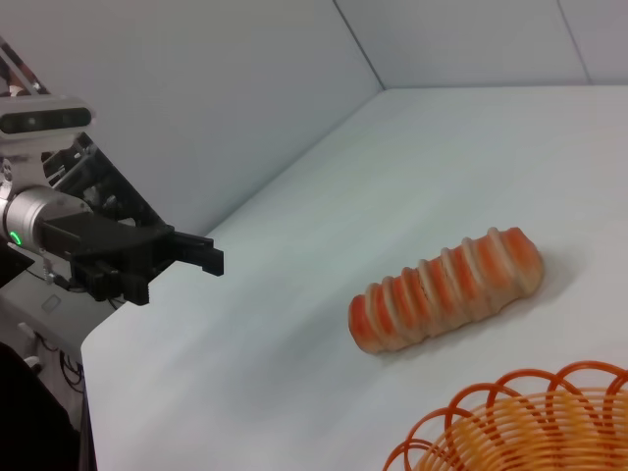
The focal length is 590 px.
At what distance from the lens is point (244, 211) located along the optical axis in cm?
89.3

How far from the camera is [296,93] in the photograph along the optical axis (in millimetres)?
908

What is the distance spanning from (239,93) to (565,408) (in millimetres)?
681

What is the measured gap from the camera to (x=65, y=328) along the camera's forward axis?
1790mm

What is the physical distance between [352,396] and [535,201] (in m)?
0.220

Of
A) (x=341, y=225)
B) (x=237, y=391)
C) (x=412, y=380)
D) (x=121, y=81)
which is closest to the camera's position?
(x=412, y=380)

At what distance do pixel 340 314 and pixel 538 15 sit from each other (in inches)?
13.90

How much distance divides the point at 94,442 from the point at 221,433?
191 mm

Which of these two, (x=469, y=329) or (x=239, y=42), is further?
(x=239, y=42)

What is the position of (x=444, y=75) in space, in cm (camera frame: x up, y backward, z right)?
(21.6, -79.4, 16.5)

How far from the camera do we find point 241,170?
90.5 cm

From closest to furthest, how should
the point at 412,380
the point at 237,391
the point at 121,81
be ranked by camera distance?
the point at 412,380 → the point at 237,391 → the point at 121,81

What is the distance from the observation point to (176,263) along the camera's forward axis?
0.894m

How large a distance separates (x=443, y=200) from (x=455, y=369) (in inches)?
8.65

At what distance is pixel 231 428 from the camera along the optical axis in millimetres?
497

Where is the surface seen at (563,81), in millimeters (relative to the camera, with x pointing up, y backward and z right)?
(161, -622, 252)

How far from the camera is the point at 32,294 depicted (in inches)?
68.66

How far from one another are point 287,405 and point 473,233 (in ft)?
0.698

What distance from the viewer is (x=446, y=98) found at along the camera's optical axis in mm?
773

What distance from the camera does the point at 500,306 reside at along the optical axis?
0.414 meters

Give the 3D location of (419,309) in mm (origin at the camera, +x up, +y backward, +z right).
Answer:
(-52, -427, 71)

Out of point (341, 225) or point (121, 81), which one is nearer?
point (341, 225)

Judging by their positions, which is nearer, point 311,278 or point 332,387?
point 332,387
